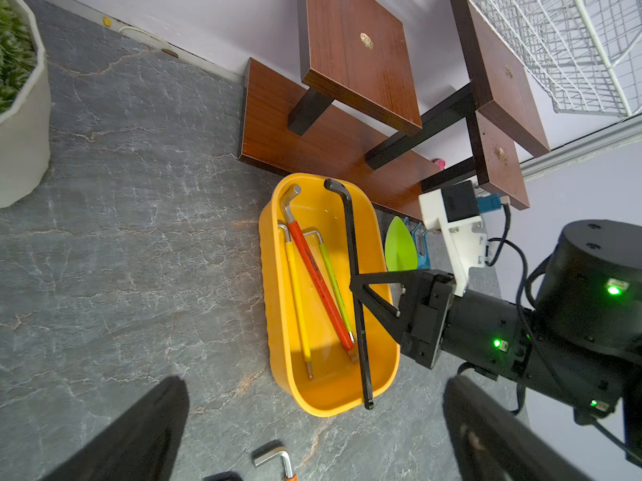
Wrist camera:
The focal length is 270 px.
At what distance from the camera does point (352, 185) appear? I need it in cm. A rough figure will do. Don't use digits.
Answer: Thirty-six centimetres.
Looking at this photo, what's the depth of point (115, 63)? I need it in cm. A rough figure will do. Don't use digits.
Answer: Twenty-eight centimetres.
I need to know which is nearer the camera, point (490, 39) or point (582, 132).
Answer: Point (490, 39).
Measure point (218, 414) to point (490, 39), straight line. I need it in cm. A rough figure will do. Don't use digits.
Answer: Forty-seven centimetres.
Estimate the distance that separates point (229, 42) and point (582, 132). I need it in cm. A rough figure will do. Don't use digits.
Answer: Seventy-six centimetres.
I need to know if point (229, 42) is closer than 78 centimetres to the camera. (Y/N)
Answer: Y.
